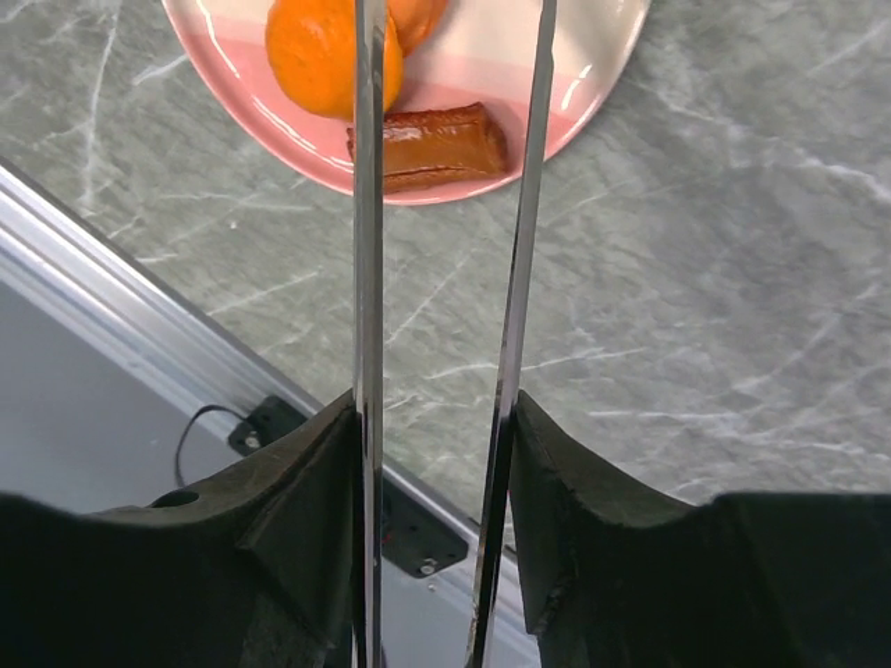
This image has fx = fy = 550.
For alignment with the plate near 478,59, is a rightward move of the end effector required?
yes
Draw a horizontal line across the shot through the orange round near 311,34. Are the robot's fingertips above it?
No.
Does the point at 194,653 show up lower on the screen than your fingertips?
Yes.
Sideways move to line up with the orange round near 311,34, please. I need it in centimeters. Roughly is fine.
Should be 5 cm to the left.
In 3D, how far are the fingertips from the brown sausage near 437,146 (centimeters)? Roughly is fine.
approx 14 cm
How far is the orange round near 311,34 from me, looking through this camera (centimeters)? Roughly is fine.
Close to 21 cm.
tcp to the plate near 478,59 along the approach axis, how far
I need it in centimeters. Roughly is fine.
Something like 16 cm.
